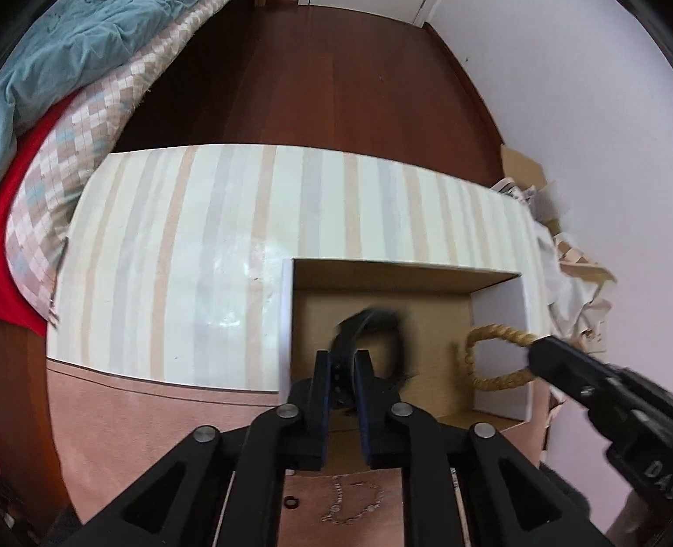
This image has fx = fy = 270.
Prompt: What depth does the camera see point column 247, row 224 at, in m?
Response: 0.216 m

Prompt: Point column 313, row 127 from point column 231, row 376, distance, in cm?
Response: 84.5 cm

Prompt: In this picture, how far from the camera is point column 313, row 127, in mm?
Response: 807 mm

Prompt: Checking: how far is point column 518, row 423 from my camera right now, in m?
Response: 0.145 m

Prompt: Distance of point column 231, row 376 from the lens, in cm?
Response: 18.2 cm

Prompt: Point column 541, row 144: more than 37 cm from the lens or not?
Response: yes

